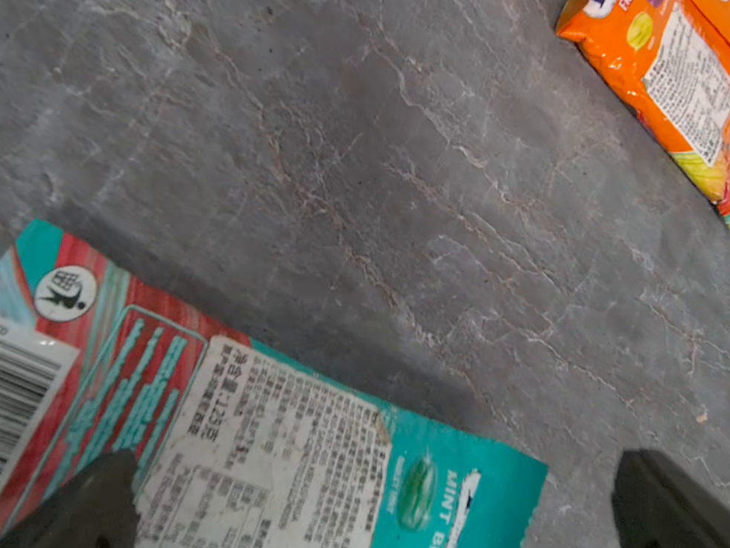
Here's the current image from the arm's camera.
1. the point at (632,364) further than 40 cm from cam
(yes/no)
No.
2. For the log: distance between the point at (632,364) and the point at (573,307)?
A string stretched from the point at (632,364) to the point at (573,307) would measure 4.3 cm.
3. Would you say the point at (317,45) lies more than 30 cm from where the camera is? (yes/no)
No.
